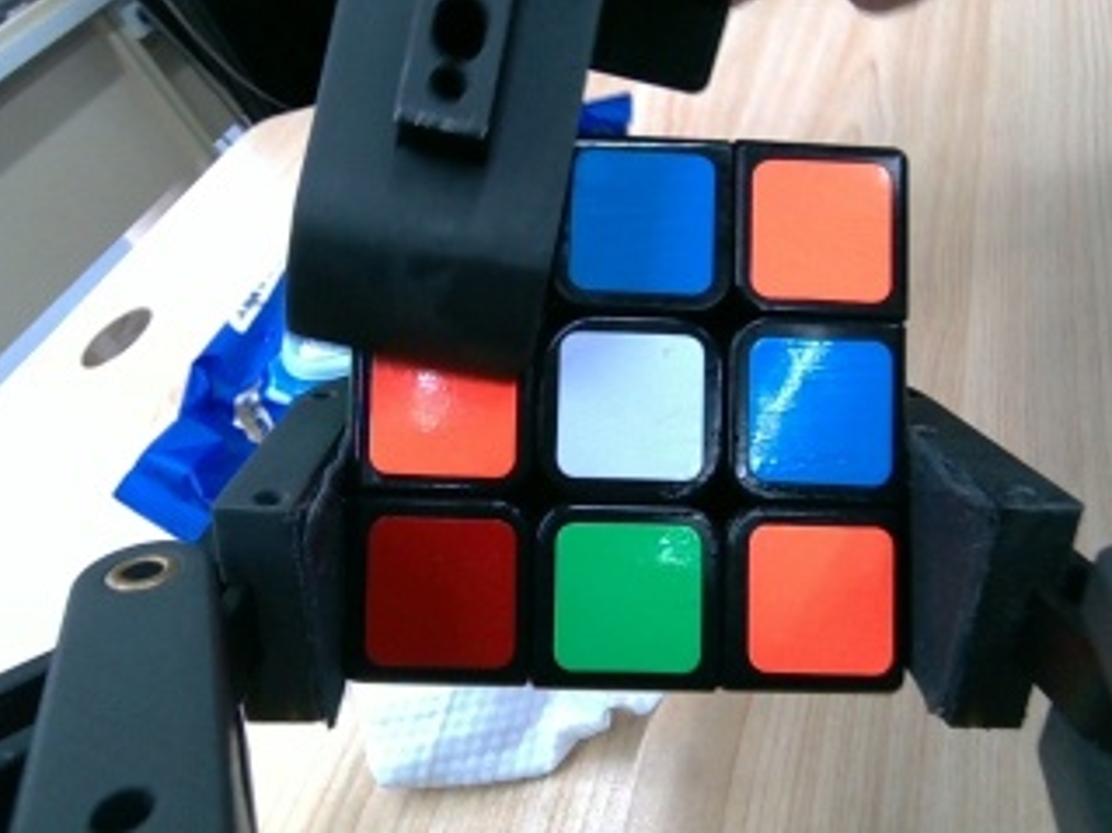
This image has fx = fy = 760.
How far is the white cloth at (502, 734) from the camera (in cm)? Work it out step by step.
Real size ≈ 5.9 cm
Edge pixels: (363, 742), (604, 729)
Size in pixels = √((604 - 363)² + (742 - 729)²) = 241 px
Distance from the camera = focal length × real size / size in pixels = 760 × 5.9 / 241 = 18.6 cm
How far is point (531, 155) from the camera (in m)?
0.087
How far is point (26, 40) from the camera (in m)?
1.454
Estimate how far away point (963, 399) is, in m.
0.194
